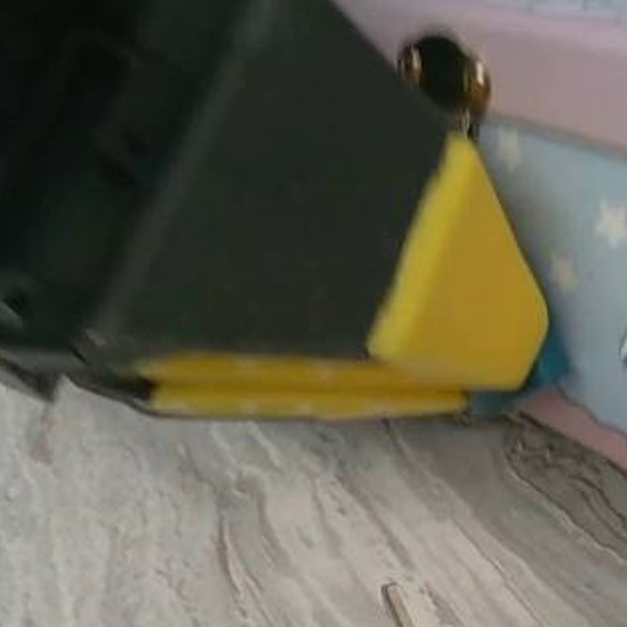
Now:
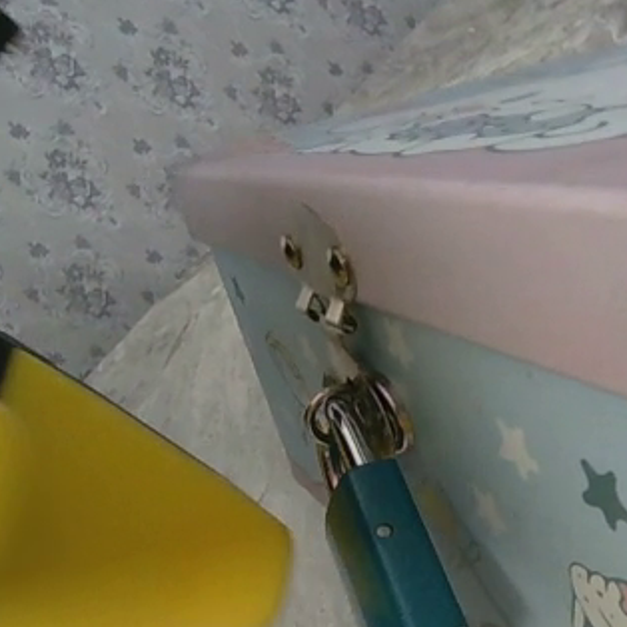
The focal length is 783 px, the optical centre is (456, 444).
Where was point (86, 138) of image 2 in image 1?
out of view
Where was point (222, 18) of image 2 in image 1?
out of view
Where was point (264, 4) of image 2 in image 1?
out of view
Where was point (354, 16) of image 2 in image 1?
out of view
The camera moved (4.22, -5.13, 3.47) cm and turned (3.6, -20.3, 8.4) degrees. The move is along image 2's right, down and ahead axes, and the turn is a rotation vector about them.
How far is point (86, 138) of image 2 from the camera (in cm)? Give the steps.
Same point in image 1: out of view, so can't triangulate
Estimated depth ≈ 60.4 cm
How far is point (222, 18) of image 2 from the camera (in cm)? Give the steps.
Same point in image 1: out of view, so can't triangulate
Estimated depth ≈ 63.3 cm
